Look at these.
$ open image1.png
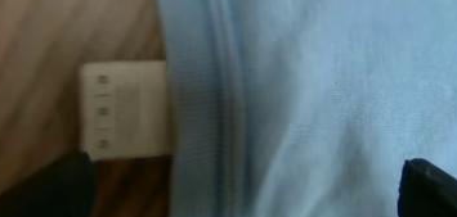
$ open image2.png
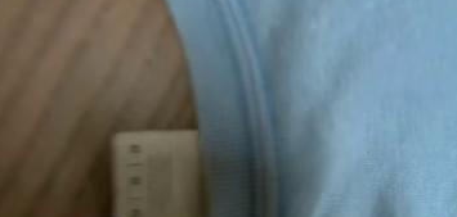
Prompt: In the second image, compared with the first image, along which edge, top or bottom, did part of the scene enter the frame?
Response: Top.

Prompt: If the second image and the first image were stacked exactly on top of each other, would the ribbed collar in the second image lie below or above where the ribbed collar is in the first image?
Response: Below.

